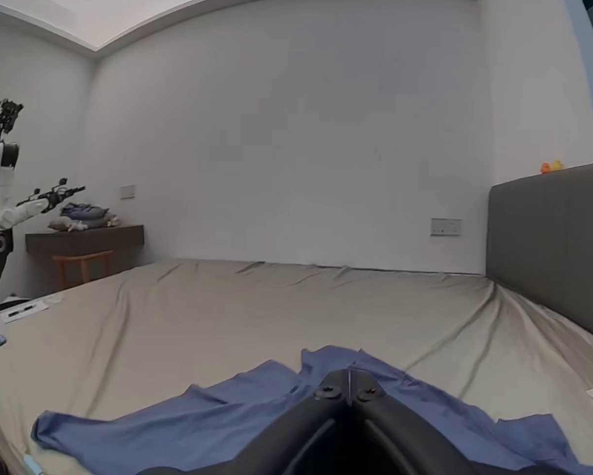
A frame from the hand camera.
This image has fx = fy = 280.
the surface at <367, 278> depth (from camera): 126.2 cm
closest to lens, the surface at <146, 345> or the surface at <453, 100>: The surface at <146, 345>
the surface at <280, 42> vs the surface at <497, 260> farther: The surface at <280, 42>
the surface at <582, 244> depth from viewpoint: 49.8 cm
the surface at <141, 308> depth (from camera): 86.0 cm
